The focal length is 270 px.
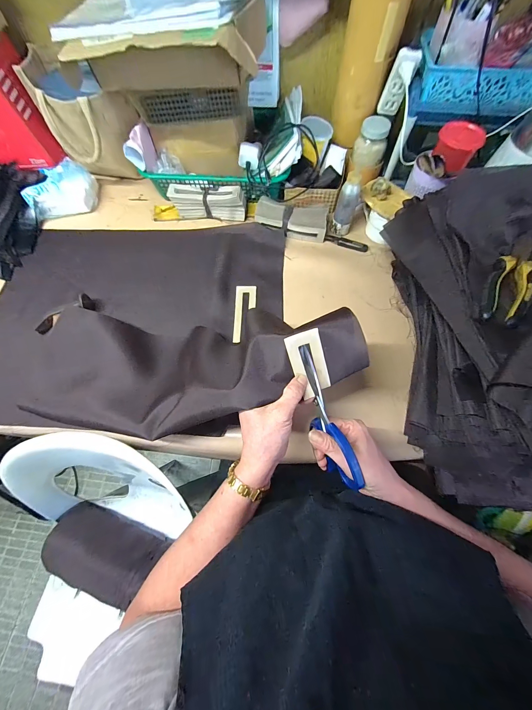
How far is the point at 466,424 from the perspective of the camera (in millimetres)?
362

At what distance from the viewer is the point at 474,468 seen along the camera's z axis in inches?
15.06

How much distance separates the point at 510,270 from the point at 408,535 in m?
0.433

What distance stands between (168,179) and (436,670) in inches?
32.76

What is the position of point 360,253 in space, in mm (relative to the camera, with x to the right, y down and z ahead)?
(213, -229, 599)

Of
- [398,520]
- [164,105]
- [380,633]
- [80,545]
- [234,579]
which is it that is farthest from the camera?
[80,545]

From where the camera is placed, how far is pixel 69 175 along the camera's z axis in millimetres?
633

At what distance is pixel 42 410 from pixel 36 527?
1.125 meters

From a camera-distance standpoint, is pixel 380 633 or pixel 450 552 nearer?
pixel 380 633

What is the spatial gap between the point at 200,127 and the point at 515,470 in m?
0.840

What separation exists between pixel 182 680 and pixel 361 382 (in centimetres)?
40.5

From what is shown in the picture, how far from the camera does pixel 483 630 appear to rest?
0.665 ft

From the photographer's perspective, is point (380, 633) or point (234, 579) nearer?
point (380, 633)

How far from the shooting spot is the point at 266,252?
592mm

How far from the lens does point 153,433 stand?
0.381 meters

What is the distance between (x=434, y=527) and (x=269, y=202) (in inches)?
25.29

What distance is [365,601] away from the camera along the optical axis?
0.204 m

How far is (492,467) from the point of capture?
1.227 feet

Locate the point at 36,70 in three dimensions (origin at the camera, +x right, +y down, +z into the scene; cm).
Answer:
(-49.4, -61.3, 57.2)

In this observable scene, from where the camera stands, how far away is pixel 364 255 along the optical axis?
59.6 cm

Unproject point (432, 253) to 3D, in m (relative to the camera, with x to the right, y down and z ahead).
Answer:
(0.286, -0.174, 0.456)

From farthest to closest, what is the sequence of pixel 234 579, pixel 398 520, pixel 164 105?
pixel 164 105 > pixel 398 520 > pixel 234 579

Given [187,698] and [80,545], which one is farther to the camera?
[80,545]
